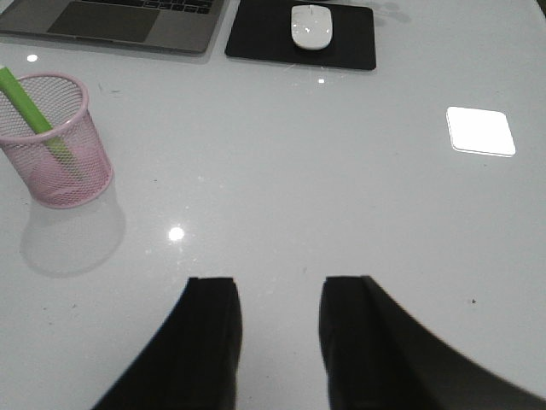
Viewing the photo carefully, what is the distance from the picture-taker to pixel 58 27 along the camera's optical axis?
0.587 metres

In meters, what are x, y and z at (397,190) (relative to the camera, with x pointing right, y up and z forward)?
(0.135, 0.005, 0.447)

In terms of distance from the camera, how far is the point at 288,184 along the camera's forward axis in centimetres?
44.6

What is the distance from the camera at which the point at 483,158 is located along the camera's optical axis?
48.0 centimetres

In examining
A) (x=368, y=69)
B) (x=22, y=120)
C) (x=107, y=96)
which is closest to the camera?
(x=22, y=120)

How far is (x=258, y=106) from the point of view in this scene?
0.520 metres

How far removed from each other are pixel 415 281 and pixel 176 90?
14.11 inches

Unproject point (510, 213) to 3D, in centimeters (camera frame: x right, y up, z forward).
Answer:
(24.5, -1.9, 43.3)

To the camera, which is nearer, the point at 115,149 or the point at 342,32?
the point at 115,149

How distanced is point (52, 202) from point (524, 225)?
0.466 metres

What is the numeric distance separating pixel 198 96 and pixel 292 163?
158 mm

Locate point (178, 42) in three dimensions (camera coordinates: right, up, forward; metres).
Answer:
(-0.126, 0.209, 0.580)

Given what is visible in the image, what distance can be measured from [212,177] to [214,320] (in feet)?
1.194

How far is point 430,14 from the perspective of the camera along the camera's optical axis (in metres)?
0.664

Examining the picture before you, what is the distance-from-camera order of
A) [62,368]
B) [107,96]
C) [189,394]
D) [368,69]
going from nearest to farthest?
1. [189,394]
2. [62,368]
3. [107,96]
4. [368,69]

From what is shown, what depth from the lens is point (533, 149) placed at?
490mm

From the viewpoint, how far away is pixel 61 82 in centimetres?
39.1

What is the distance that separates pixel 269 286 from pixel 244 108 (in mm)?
237

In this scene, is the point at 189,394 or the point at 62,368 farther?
the point at 62,368

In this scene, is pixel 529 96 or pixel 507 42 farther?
pixel 507 42

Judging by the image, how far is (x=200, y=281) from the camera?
0.108m

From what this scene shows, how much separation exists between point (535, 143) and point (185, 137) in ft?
1.340

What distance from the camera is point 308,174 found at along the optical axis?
45.5 cm
